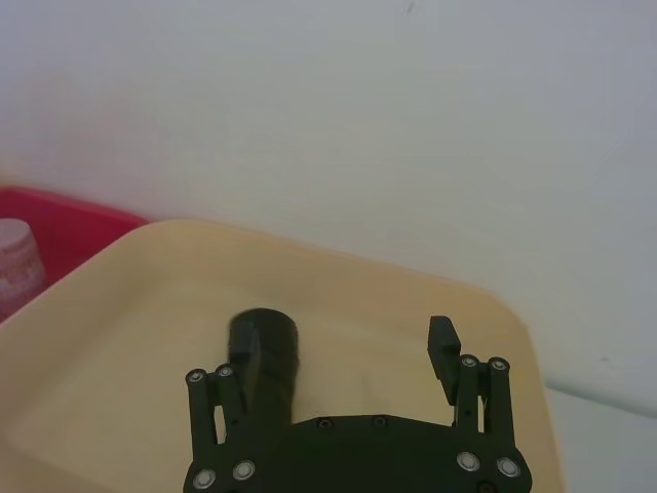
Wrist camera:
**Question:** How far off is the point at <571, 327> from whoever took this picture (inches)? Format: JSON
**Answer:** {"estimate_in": 13.9}

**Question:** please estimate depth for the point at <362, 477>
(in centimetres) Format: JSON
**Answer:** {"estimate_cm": 9.8}

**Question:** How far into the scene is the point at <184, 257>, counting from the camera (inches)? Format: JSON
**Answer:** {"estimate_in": 15.8}

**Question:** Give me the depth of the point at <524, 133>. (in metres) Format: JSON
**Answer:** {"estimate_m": 0.282}

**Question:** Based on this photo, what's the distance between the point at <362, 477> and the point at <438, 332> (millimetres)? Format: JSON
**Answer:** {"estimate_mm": 79}

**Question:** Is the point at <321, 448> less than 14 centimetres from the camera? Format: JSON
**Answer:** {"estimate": true}

